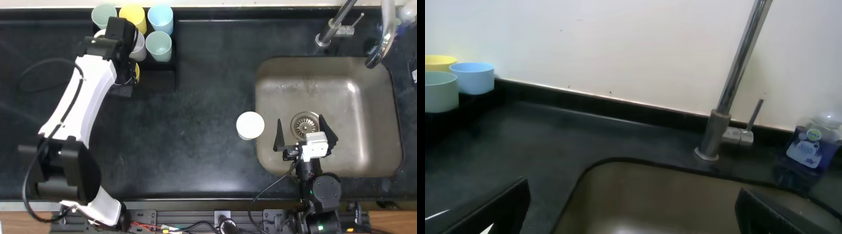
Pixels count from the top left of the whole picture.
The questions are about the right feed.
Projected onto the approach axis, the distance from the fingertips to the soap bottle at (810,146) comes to 0.26 m.
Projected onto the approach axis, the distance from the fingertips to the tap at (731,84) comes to 0.28 m.
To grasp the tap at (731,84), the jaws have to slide right.
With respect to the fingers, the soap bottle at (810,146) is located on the right.
